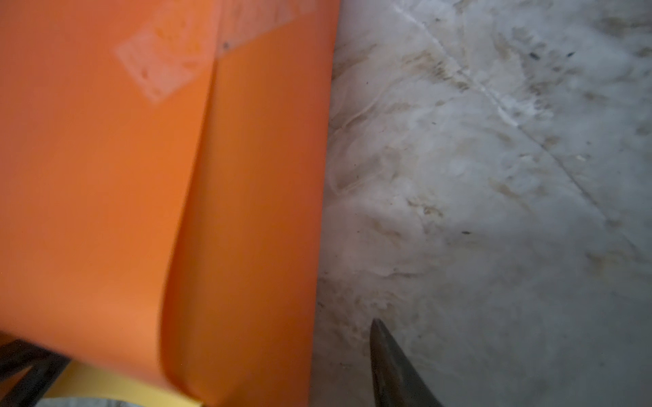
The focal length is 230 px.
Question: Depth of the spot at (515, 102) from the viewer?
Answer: 10.3 centimetres from the camera.

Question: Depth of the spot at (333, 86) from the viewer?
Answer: 12.6 centimetres from the camera.

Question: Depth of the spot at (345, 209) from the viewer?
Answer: 11.4 centimetres from the camera.

